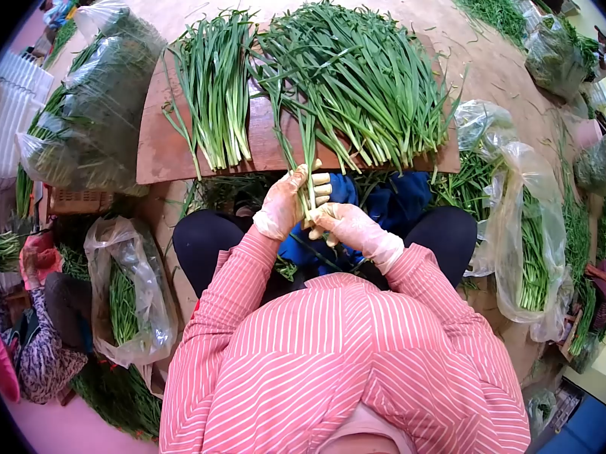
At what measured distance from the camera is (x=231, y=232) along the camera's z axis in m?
0.399

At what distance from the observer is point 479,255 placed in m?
0.618

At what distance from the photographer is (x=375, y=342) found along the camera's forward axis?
0.188 metres

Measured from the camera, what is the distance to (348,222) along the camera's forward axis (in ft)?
1.124

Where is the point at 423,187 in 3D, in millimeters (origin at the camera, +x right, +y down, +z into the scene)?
(358, -118, 619)

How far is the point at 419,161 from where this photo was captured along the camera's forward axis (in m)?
0.455

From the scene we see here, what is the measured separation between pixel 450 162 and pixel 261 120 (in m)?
0.434

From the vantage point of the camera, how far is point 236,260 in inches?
12.78

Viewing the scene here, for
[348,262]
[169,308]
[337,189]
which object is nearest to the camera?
[337,189]

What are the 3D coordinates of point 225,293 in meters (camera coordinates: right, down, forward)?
(-0.110, 0.092, 0.305)

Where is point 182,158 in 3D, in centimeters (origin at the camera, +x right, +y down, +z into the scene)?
(-26.4, -14.9, 44.4)

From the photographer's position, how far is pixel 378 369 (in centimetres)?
16.5

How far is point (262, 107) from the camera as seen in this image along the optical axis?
1.437 feet

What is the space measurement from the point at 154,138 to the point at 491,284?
1365 millimetres

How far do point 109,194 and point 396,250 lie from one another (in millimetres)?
1204

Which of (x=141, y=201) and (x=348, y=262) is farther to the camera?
(x=141, y=201)

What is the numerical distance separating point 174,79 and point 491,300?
1483 millimetres

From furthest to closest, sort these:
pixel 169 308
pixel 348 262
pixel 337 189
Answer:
pixel 169 308
pixel 348 262
pixel 337 189

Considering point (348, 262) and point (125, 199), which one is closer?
point (348, 262)

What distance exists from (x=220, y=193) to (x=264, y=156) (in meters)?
0.412

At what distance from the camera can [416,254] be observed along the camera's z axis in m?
0.328

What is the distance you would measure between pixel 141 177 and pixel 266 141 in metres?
0.318
